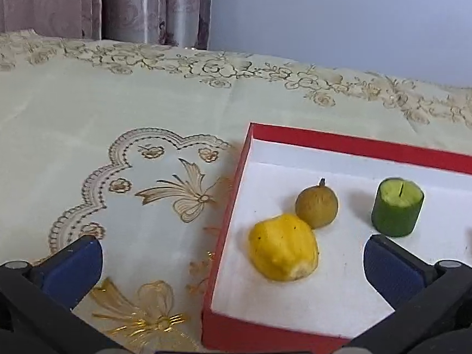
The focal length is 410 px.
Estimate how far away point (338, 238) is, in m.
0.270
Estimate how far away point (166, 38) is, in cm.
108.4
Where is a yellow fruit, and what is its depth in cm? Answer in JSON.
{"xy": [284, 251], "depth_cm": 22.7}
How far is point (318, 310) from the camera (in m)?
0.217
